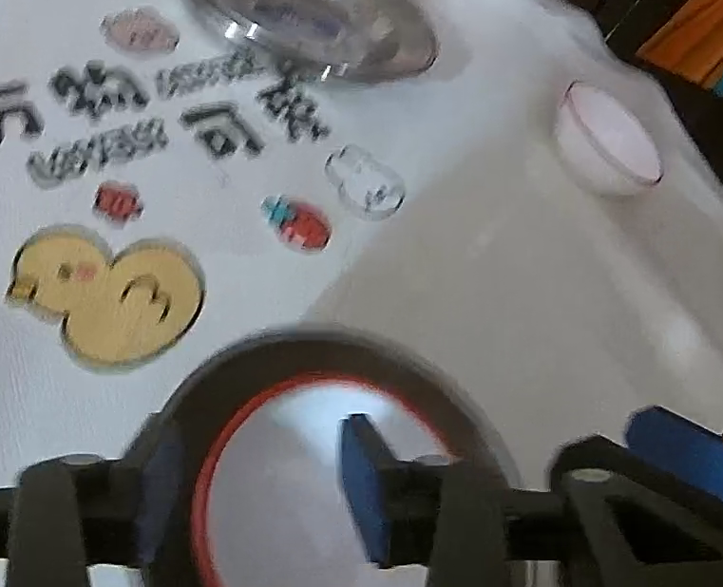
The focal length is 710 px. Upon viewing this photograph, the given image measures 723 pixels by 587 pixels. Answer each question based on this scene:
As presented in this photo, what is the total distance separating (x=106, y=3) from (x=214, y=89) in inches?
2.94

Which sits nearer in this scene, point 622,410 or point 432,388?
point 432,388

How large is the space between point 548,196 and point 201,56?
0.721ft

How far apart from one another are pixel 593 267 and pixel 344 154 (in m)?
0.165

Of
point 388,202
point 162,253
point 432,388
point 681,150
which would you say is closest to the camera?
point 432,388

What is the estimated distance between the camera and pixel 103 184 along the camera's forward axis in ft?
0.853

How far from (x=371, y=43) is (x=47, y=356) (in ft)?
0.835

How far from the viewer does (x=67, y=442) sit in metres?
0.201

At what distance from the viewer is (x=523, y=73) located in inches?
19.72

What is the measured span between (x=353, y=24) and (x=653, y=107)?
0.340 metres

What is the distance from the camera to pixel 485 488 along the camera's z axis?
0.095 metres

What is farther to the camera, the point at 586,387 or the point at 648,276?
the point at 648,276

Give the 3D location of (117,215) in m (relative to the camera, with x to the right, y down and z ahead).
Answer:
(-0.091, -0.029, 0.256)

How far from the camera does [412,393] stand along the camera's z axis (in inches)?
8.48

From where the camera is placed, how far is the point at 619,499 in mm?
92

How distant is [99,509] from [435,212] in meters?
0.283

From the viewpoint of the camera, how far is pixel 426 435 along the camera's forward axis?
21.1 cm

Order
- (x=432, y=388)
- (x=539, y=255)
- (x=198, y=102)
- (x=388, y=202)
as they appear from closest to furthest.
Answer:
(x=432, y=388) → (x=198, y=102) → (x=388, y=202) → (x=539, y=255)

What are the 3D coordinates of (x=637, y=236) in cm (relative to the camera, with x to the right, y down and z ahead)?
(18.5, -3.6, 45.1)

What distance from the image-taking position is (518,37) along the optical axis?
534 mm

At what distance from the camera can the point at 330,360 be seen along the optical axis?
20.6 centimetres

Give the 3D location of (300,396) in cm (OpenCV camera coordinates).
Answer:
(-1.7, 2.9, 19.8)

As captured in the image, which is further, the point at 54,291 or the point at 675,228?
the point at 675,228
